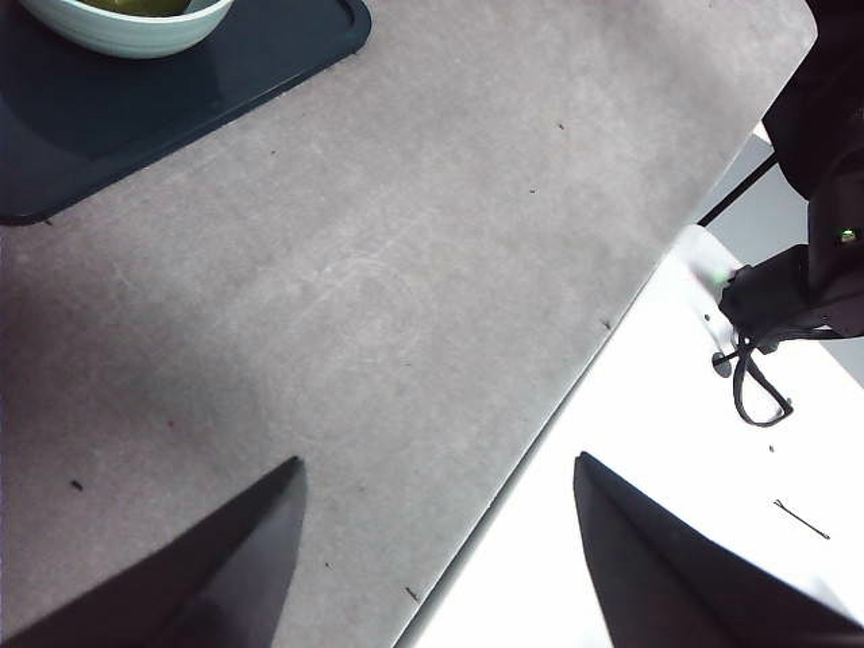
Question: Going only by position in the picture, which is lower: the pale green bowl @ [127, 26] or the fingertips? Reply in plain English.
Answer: The fingertips are lower in the picture.

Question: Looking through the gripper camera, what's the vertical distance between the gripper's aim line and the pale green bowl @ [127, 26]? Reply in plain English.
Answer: 100 millimeters up in the tool frame.

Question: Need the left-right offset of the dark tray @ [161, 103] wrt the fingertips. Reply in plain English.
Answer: Just about 151 millimeters to the left.

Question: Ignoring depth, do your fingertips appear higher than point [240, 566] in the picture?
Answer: Yes.

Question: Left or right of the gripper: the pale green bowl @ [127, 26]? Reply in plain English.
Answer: Left, no doubt.

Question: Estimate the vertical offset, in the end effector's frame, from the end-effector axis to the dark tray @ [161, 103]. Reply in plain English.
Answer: Looks like 67 millimeters up.

